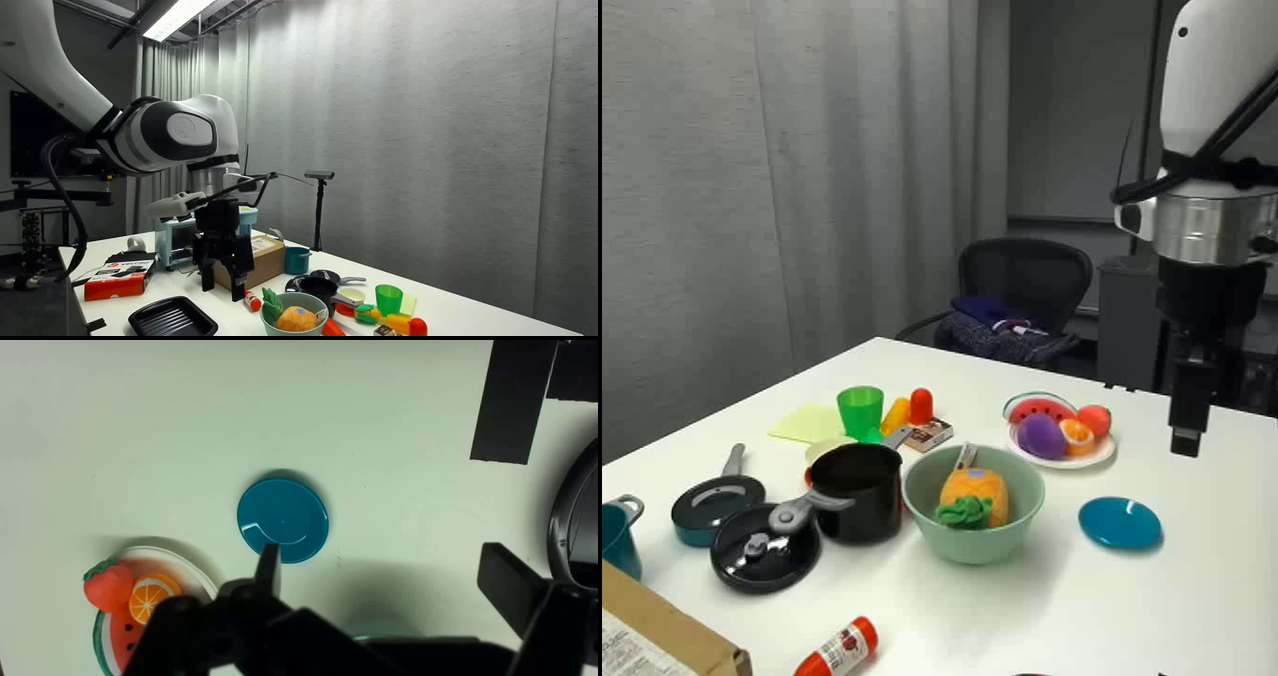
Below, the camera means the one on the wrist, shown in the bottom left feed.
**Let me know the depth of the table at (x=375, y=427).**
34.8 cm

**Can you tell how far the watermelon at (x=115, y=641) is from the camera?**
42.8 cm

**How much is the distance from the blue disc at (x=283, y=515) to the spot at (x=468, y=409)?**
20.3 cm

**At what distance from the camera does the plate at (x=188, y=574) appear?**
44.0 cm

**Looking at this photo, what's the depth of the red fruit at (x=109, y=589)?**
40.1 cm

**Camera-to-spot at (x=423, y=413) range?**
33.6 cm

